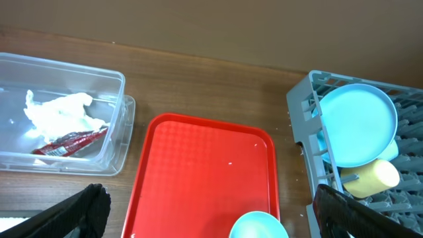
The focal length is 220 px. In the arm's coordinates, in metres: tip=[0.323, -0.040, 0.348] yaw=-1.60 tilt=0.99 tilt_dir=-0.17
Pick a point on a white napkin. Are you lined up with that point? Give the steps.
White napkin: at (63, 113)
Where the gripper would land, going straight down: (172, 229)
Gap right in the picture ≈ -0.228 m
Gap up in the picture ≈ 0.191 m
Picture right, in the arm's axes = (cos(yaw), sin(yaw)) = (cos(-1.60), sin(-1.60)) = (-0.029, -1.000)
Picture up, in the arm's axes = (-sin(yaw), cos(yaw)) = (1.000, -0.029)
Move = gap right * picture right + gap up * picture up = -0.228 * (-0.029, -1.000) + 0.191 * (1.000, -0.029) = (0.198, 0.222) m
Target = tip + move = (0.323, -0.040) + (0.198, 0.222) = (0.521, 0.182) m
Distance to move = sqrt(0.198^2 + 0.222^2) = 0.297 m
Lined up (within 0.02 m)? 0.297 >= 0.02, so no
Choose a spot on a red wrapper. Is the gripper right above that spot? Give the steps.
Red wrapper: at (69, 140)
Where the gripper would land, going straight down: (172, 229)
Gap right in the picture ≈ -0.198 m
Gap up in the picture ≈ 0.137 m
Picture right, in the arm's axes = (cos(yaw), sin(yaw)) = (cos(-1.60), sin(-1.60)) = (-0.029, -1.000)
Picture up, in the arm's axes = (-sin(yaw), cos(yaw)) = (1.000, -0.029)
Move = gap right * picture right + gap up * picture up = -0.198 * (-0.029, -1.000) + 0.137 * (1.000, -0.029) = (0.143, 0.194) m
Target = tip + move = (0.323, -0.040) + (0.143, 0.194) = (0.466, 0.154) m
Distance to move = sqrt(0.143^2 + 0.194^2) = 0.241 m
Lined up (within 0.02 m)? 0.241 >= 0.02, so no
